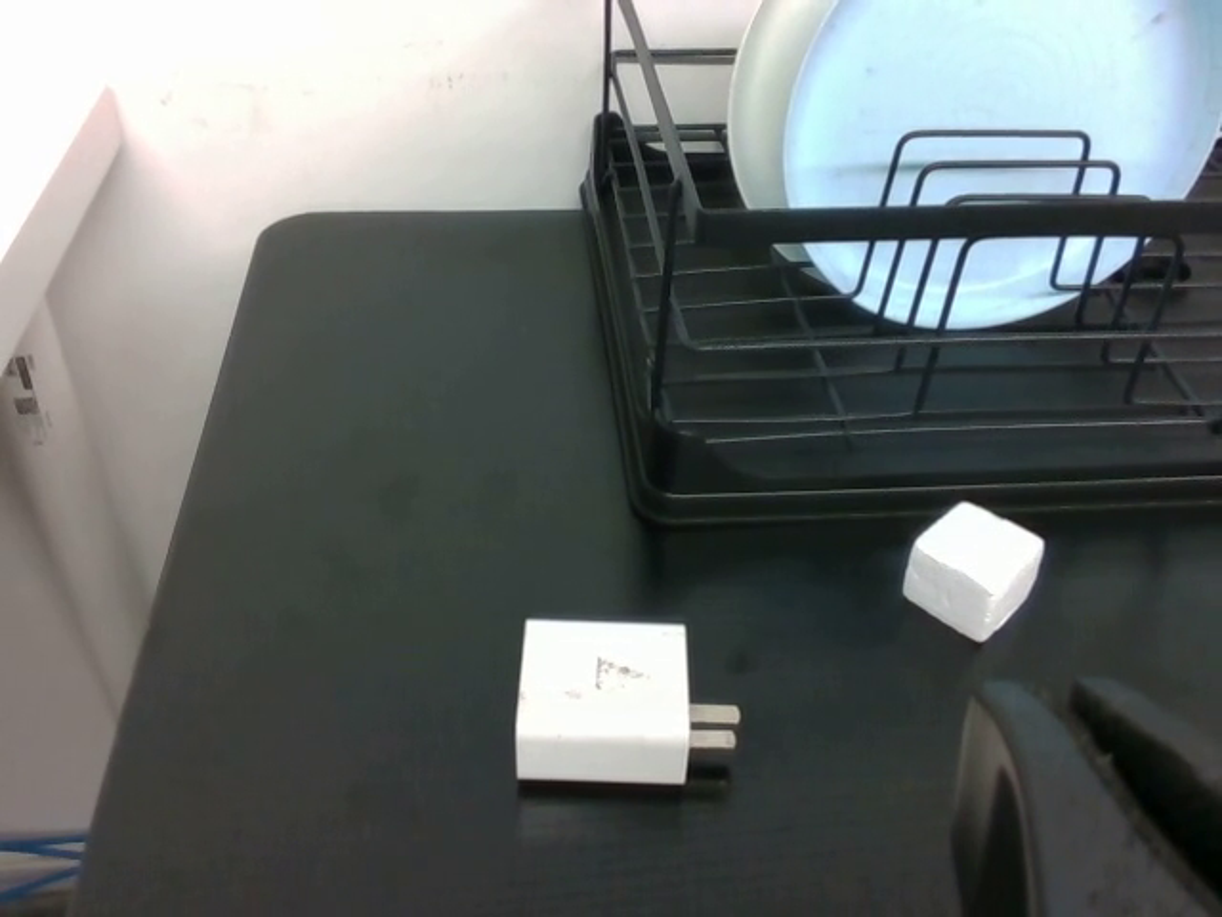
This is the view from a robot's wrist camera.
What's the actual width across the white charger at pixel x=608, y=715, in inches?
It's about 2.8 inches across.
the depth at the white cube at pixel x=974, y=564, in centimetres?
Roughly 41.8 centimetres from the viewpoint.
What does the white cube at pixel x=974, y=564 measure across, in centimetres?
That'd be about 4.6 centimetres.
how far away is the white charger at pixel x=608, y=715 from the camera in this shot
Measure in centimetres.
The white charger at pixel x=608, y=715 sits about 36.0 centimetres away.
